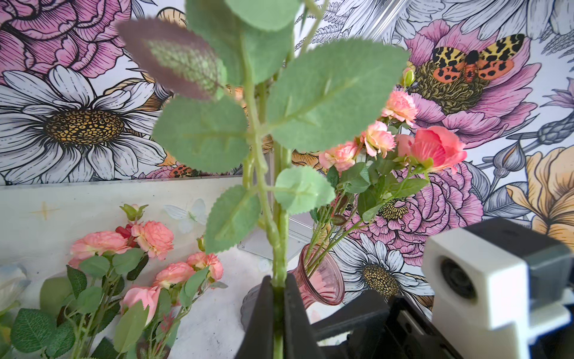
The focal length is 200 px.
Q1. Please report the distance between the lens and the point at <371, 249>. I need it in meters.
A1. 0.628

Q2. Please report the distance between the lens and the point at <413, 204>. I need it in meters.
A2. 0.557

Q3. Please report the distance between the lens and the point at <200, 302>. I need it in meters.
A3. 0.408

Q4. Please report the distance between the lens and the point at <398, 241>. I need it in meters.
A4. 0.583

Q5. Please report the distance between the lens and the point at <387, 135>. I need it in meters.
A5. 0.302

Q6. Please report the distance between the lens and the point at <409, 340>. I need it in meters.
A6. 0.144

